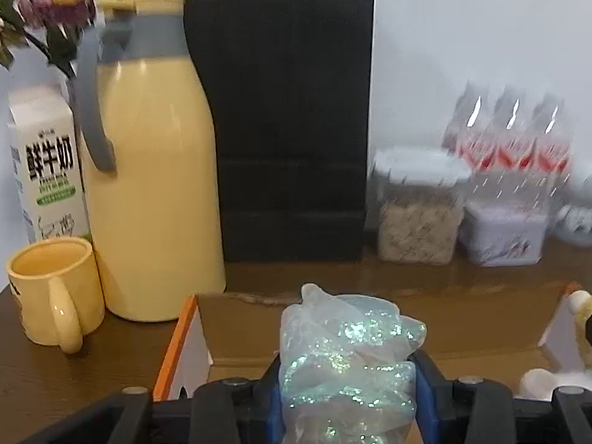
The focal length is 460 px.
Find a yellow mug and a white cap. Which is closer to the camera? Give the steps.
Yellow mug: at (54, 279), depth ≈ 34.4 cm
White cap: at (407, 165), depth ≈ 54.0 cm
Comparison: 34.4 < 54.0
Closer: yellow mug
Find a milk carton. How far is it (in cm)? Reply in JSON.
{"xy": [41, 121], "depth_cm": 41.0}
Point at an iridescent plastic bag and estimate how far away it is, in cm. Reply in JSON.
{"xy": [365, 433], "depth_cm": 12.5}
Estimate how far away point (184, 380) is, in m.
0.285
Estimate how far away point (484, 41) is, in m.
0.597
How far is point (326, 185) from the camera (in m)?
0.543
